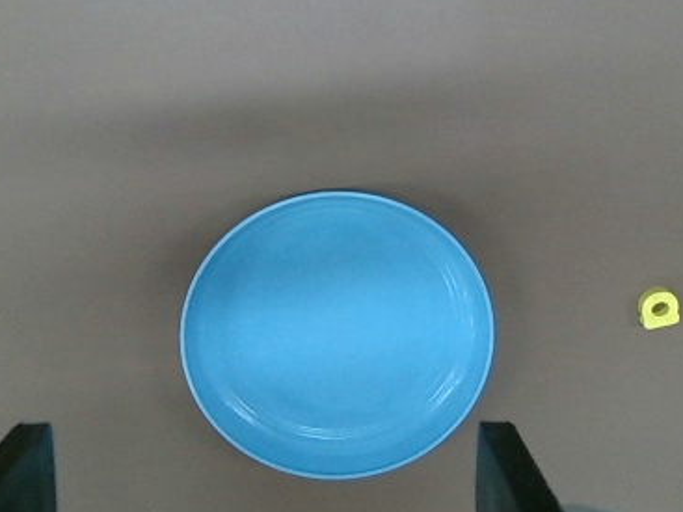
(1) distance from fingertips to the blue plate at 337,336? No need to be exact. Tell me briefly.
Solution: About 31 cm straight-line.
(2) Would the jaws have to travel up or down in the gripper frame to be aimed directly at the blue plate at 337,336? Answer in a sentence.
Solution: It's down in the gripper's frame.
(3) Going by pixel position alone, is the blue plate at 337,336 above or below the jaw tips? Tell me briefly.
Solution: The blue plate at 337,336 appears above the jaw tips in the camera image.
